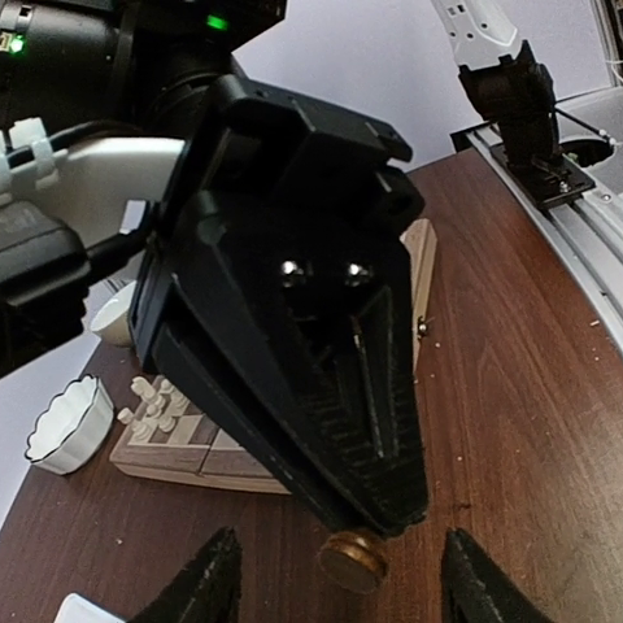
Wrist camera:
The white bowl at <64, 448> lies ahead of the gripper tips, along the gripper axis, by 0.246 metres.
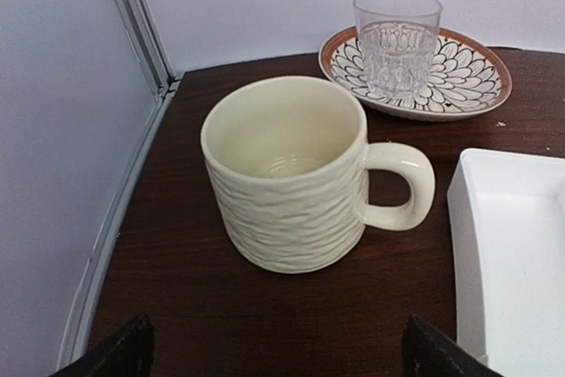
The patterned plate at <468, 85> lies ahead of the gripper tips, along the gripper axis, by 0.241 metres.
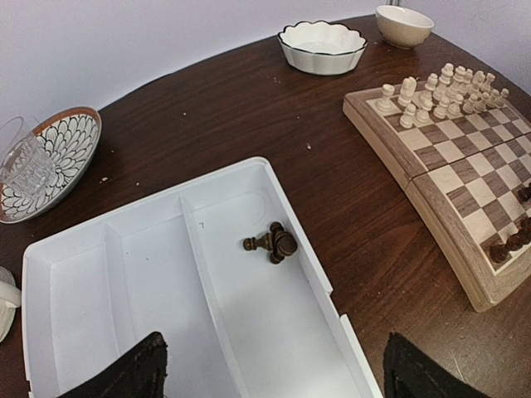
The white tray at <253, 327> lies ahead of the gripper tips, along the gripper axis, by 0.084 metres.
